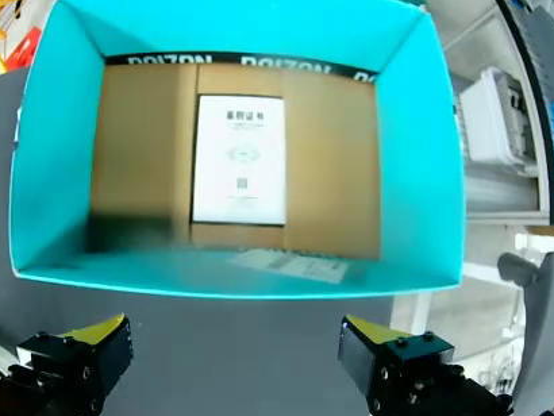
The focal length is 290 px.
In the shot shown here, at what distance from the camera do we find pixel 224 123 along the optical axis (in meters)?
0.345

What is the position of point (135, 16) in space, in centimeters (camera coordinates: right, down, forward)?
(-14.6, -21.7, 23.6)

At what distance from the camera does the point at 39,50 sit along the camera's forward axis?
0.169 meters

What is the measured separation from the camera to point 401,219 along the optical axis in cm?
32.1

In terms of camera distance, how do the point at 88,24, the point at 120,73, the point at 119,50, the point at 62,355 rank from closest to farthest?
the point at 62,355
the point at 88,24
the point at 119,50
the point at 120,73

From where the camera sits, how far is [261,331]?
0.347m

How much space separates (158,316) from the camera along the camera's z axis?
0.327 m

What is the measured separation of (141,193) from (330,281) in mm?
247

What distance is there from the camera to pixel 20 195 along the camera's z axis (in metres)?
0.172

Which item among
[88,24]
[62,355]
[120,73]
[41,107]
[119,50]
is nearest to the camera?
[62,355]

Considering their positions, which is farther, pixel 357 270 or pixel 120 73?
pixel 120 73

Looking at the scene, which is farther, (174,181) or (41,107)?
(174,181)

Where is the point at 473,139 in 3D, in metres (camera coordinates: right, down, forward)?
(0.387, -0.134, 0.448)

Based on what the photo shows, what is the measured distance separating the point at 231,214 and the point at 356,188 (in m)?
0.163

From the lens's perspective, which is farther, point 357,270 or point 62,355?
point 357,270

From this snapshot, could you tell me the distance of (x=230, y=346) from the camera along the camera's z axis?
340 millimetres

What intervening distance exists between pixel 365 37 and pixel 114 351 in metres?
0.364

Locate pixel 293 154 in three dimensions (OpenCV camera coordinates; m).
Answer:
(0.022, -0.067, 0.355)

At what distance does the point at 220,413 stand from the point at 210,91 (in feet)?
1.493

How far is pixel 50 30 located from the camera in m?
0.175

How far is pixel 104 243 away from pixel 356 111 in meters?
0.378

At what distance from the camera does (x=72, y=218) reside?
26.9 centimetres

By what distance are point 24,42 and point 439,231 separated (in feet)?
3.930
